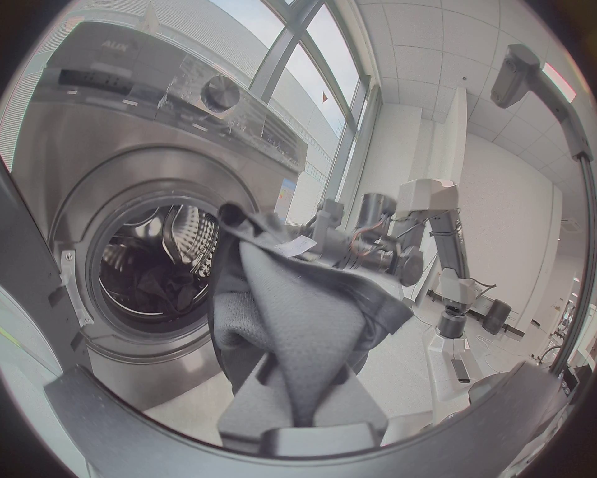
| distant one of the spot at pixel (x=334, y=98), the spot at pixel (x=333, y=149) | spot at pixel (x=333, y=149) |
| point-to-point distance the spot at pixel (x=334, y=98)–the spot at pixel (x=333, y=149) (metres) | 0.64 |
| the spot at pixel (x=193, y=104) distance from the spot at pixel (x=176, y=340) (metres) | 0.46 |
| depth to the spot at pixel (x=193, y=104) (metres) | 0.16 |
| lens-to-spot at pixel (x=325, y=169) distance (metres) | 1.95 |
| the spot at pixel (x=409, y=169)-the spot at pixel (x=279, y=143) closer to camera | spot at pixel (x=279, y=143) |
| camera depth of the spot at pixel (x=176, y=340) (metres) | 0.28 |
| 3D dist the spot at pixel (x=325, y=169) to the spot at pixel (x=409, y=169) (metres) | 1.33 |
